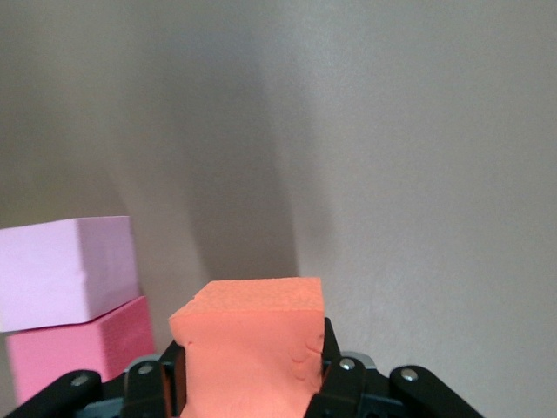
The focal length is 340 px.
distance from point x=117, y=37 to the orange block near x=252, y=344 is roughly 0.249 metres
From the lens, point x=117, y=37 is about 0.255 metres away.
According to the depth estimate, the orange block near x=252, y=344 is 0.133 metres from the camera.
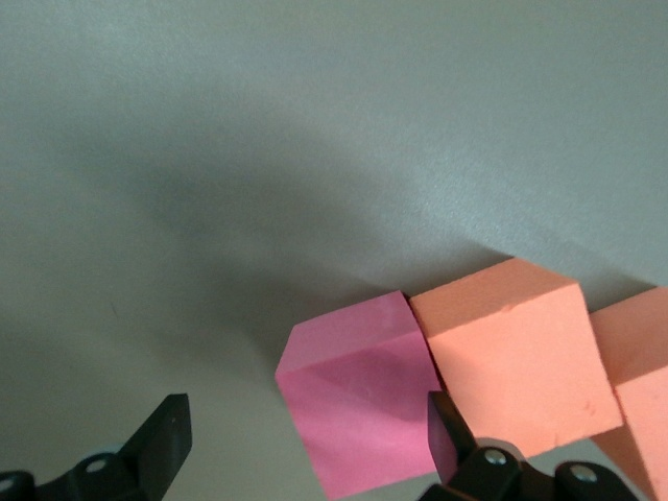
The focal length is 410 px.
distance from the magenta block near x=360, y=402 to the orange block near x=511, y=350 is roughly 0.060 metres
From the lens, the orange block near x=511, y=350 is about 0.150 metres away.
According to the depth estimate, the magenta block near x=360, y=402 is 0.156 metres from the camera.
